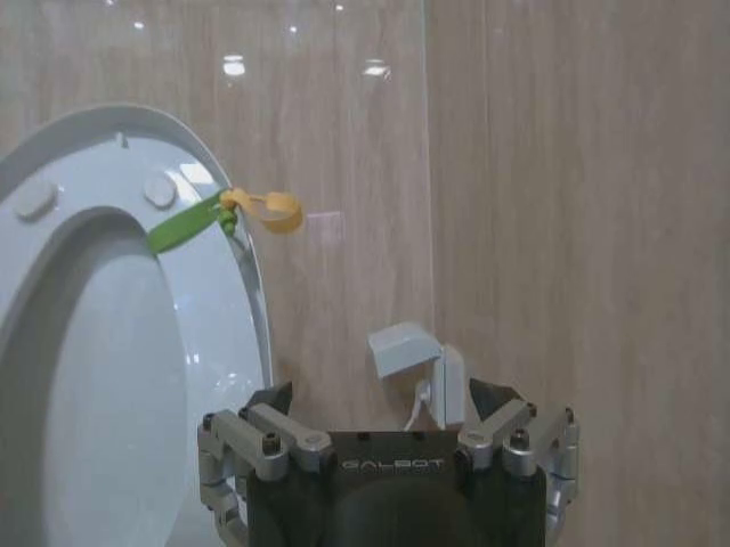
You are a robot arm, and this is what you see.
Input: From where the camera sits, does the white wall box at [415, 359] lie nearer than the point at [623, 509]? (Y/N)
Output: N
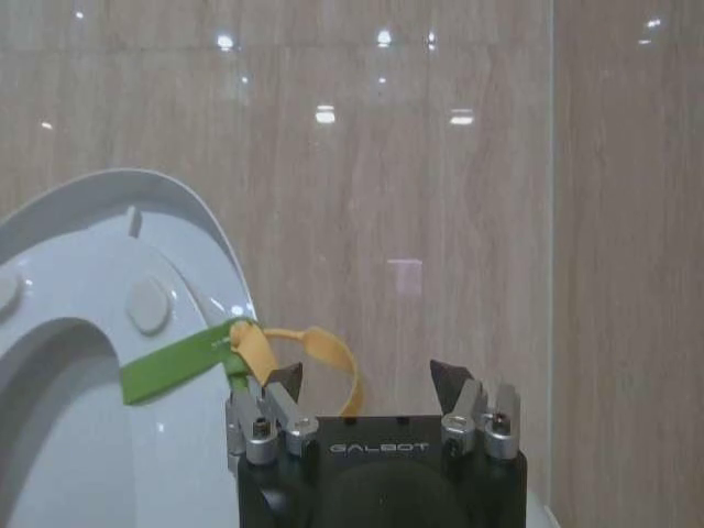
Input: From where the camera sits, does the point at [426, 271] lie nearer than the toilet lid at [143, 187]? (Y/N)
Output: N
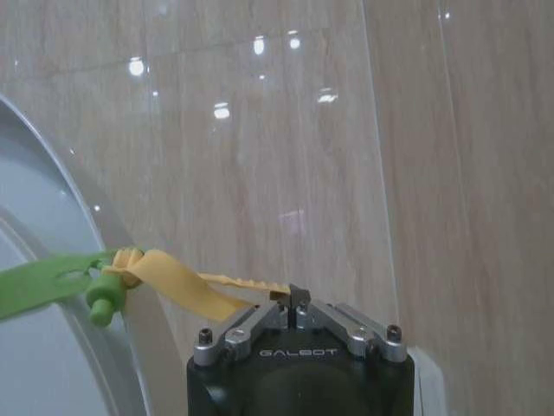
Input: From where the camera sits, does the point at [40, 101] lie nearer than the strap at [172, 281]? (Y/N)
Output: N
